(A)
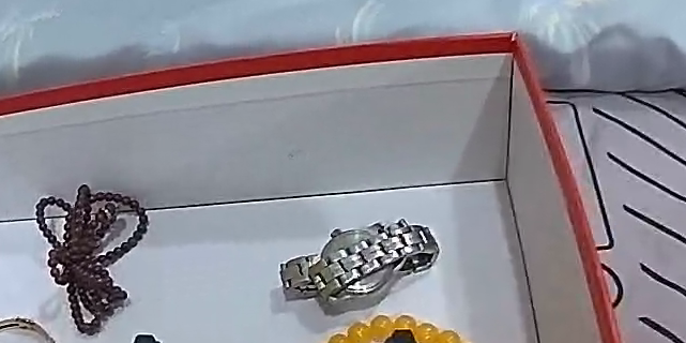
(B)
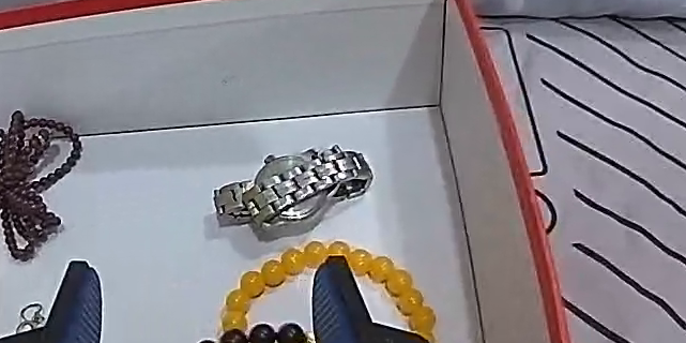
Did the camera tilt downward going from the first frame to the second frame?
Yes.
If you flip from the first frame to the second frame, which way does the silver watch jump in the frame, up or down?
Up.
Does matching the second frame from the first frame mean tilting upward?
No.
